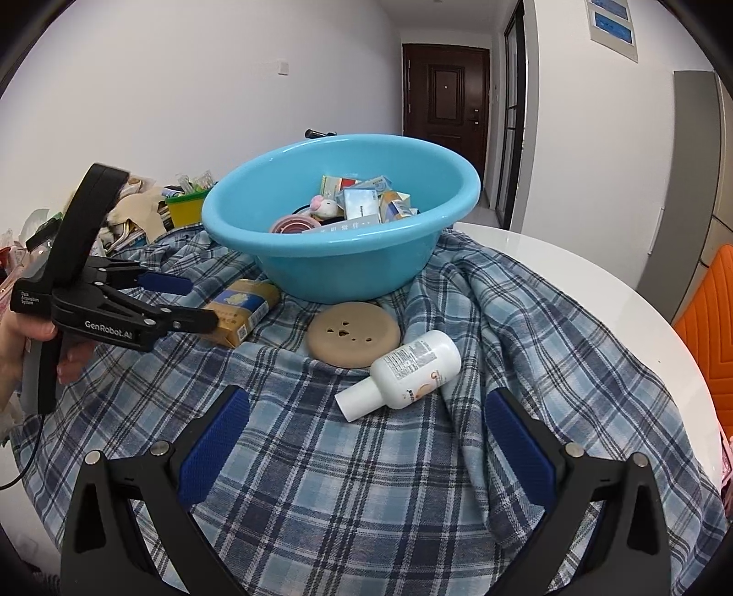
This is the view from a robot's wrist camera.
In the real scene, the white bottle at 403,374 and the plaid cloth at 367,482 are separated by seven centimetres, point to point.
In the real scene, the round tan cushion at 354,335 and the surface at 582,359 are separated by twenty-two centimetres, point to point.
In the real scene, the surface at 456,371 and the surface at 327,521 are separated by thirteen centimetres, point to point.
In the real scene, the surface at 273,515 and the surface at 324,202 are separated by thirty-two centimetres, point to point.
